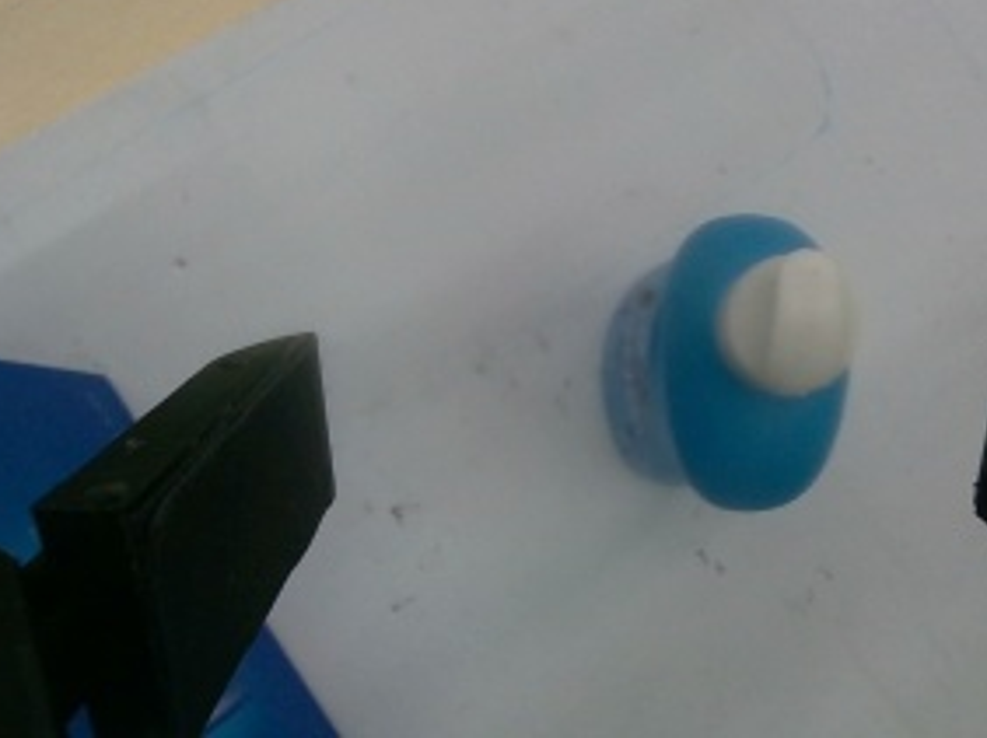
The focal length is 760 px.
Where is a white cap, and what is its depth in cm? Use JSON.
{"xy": [750, 358], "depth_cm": 17.7}
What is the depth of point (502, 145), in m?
0.372
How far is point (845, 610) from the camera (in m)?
0.361
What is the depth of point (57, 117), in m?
0.377
